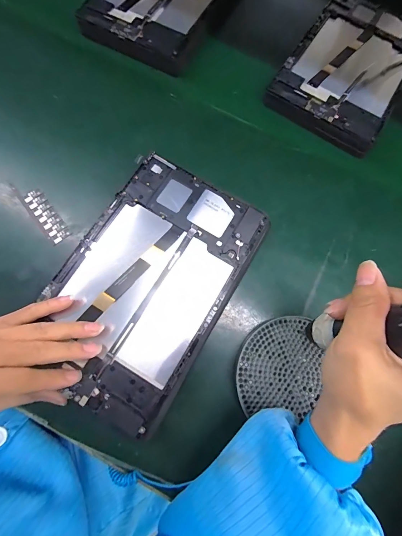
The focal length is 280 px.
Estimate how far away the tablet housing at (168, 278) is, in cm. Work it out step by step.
Edges: (200, 179), (74, 403)
Physical size ≈ 25.5 cm
Size in the image = sqrt((200 - 74)^2 + (403 - 179)^2) = 257 px
Depth = focal length * physical size / size in the image = 280 * 25.5 / 257 = 27.8 cm
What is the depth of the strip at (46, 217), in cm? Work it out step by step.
Edges: (28, 191), (63, 240)
Physical size ≈ 6.6 cm
Size in the image = sqrt((63 - 28)^2 + (240 - 191)^2) = 60 px
Depth = focal length * physical size / size in the image = 280 * 6.6 / 60 = 30.8 cm
